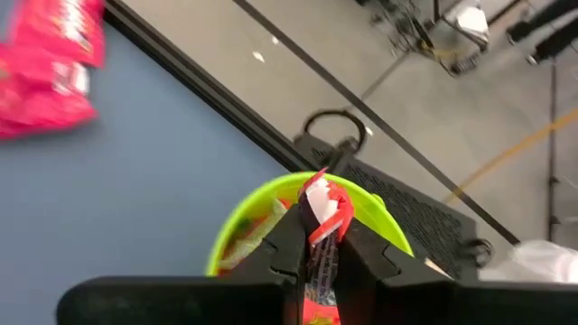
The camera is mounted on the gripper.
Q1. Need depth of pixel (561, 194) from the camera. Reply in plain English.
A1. The camera is separated from pixel (561, 194) by 2.28 metres.

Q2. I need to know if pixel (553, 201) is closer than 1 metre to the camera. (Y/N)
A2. N

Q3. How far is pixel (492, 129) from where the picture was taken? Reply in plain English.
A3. Along the camera's viewing axis, pixel (492, 129) is 2.22 metres out.

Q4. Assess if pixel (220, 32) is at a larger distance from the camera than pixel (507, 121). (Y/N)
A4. N

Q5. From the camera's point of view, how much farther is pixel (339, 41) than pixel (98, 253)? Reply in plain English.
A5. Pixel (339, 41) is more remote from the camera than pixel (98, 253) by 1.59 metres.

